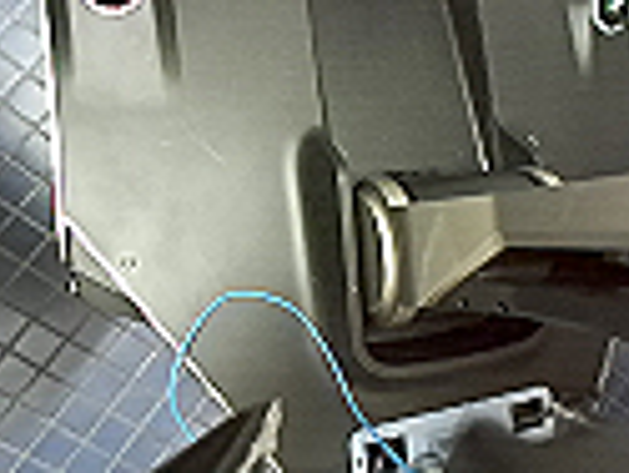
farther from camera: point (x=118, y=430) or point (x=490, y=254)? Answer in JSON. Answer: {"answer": "point (x=118, y=430)"}
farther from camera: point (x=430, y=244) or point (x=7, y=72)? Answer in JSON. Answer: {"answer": "point (x=7, y=72)"}
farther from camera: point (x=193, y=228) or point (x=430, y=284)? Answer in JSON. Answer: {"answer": "point (x=193, y=228)"}
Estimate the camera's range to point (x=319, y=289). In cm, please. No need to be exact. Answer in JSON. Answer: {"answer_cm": 39}
